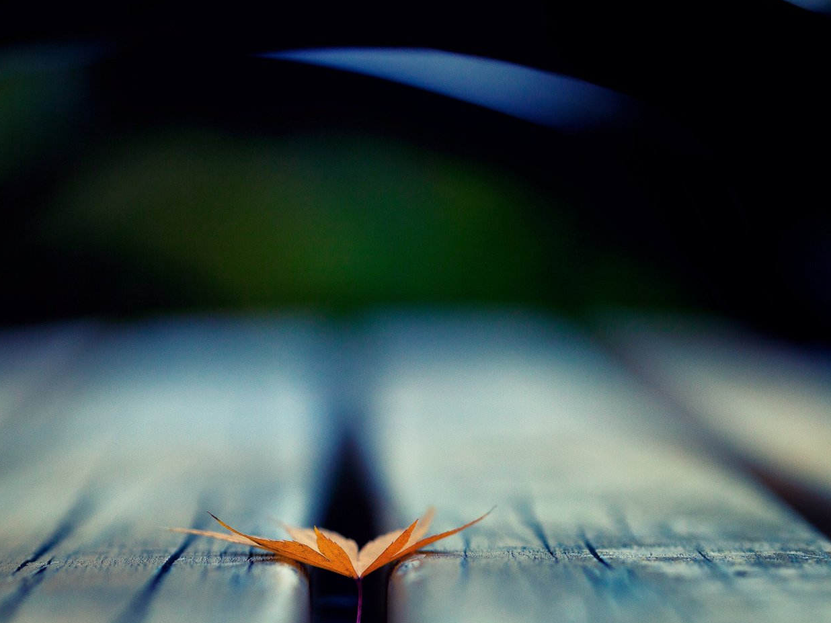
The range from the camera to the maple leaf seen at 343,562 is 144 mm.
